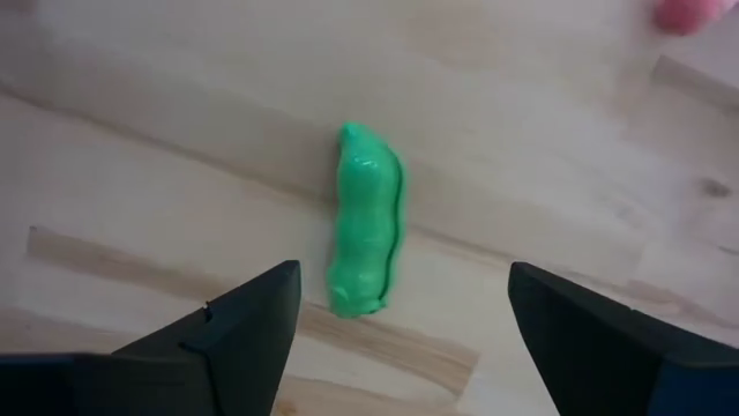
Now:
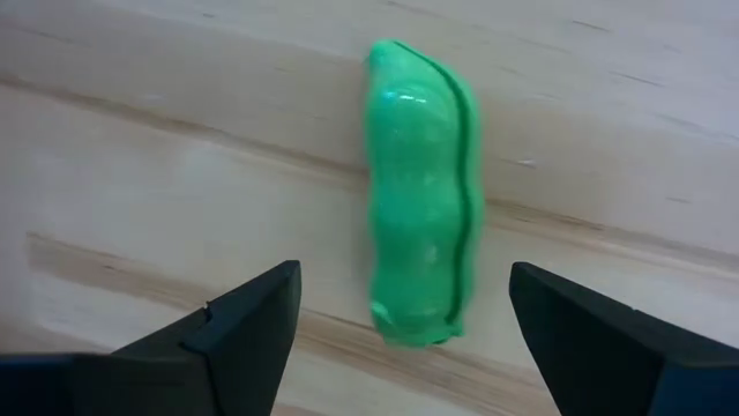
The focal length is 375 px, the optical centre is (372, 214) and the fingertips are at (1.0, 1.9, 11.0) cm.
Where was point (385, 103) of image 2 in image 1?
[354, 166]
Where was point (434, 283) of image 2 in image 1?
[374, 276]
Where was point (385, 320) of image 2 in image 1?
[344, 298]
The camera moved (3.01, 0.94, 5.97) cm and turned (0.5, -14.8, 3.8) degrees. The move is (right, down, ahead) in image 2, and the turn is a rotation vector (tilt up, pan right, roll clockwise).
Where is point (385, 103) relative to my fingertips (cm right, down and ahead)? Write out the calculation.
In image 1: (354, 166)
Lens distortion: small
Corrected for the turn = (354, 166) rotated by (-0.5, 14.8, -3.8) degrees = (449, 166)
Disparity in x = 449 − 385 = 64 px
Pixels from centre = 449 − 372 = 77 px
Depth = (focal length × move right − pixels from centre × move ahead) ÷ disparity = (375 × 3.01 − 77 × 5.97) ÷ 64 = (1128.75 − 459.69) ÷ 64 = 669.06 ÷ 64 = 10.5 cm
Right of the camera = (x − centre x) × depth ÷ focal length = (385 − 372) × 10.5 ÷ 375 = 0.4 cm
Down from the camera = (y − centre y) × depth ÷ focal length = (103 − 214) × 10.5 ÷ 375 = -3.1 cm
Offset = (right, down, depth) − fingertips = (0.4, -3.1, 10.5) − (1.0, 1.9, 11.0) = (-0.6, -5.0, -0.5) cm
If I closed now, would that point be between the fingertips? no
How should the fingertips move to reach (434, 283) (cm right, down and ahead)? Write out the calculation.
In image 1: (374, 276)
Lens distortion: small
Corrected for the turn = (374, 276) rotated by (-0.5, 14.8, -3.8) degrees = (478, 278)
Disparity in x = 478 − 434 = 44 px
Pixels from centre = 478 − 372 = 106 px
Depth = (focal length × move right − pixels from centre × move ahead) ÷ disparity = (375 × 3.01 − 106 × 5.97) ÷ 44 = (1128.75 − 632.82) ÷ 44 = 495.93 ÷ 44 = 11.3 cm
Right of the camera = (x − centre x) × depth ÷ focal length = (434 − 372) × 11.3 ÷ 375 = 1.9 cm
Down from the camera = (y − centre y) × depth ÷ focal length = (283 − 214) × 11.3 ÷ 375 = 2.1 cm
Offset = (right, down, depth) − fingertips = (1.9, 2.1, 11.3) − (1.0, 1.9, 11.0) = (0.9, 0.2, 0.3) cm
If I closed now, would that point be between the fingertips? yes
